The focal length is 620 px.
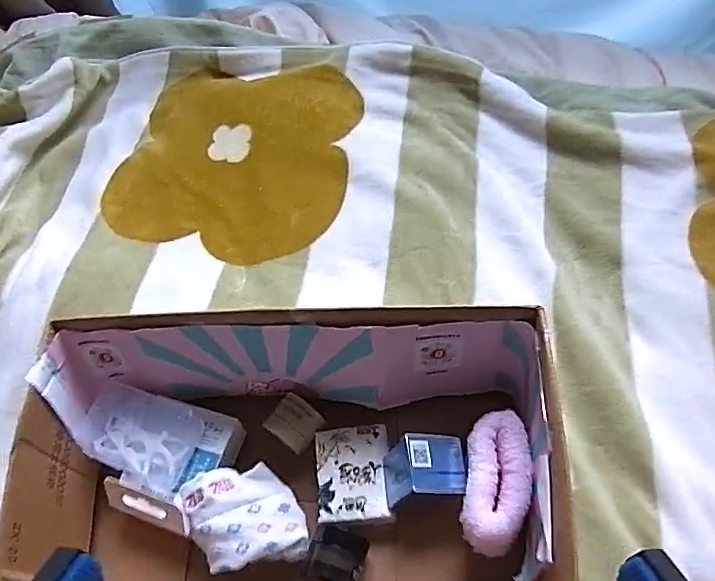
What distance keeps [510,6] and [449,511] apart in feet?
2.705

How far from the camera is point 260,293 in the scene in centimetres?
48.9

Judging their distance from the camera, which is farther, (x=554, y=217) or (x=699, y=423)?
(x=554, y=217)

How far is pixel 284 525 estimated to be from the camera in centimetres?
34.5

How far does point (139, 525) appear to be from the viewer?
1.266 ft

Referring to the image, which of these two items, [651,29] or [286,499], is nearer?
[286,499]

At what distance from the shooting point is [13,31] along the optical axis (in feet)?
2.405

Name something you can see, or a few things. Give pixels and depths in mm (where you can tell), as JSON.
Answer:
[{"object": "blue packet", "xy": [434, 466], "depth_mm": 345}, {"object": "rolled white patterned cloth", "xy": [249, 516], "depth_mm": 339}, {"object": "white floral carton", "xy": [354, 476], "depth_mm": 373}, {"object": "open cardboard box", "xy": [144, 551], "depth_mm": 374}, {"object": "clear plastic pack", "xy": [154, 446]}, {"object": "pink fluffy ring", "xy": [498, 491]}]

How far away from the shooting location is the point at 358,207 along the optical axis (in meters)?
0.530

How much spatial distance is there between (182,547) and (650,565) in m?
0.351

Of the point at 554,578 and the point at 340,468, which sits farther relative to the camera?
the point at 340,468

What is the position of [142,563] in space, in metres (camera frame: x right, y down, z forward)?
(-0.148, 0.182, 0.368)

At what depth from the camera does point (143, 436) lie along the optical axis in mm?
380

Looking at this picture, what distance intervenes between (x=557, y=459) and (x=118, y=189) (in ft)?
1.572

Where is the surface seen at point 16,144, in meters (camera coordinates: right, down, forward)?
(-0.369, -0.173, 0.587)

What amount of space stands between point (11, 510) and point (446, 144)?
476 mm

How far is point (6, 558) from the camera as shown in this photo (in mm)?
290

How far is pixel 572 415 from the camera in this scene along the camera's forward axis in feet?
1.341
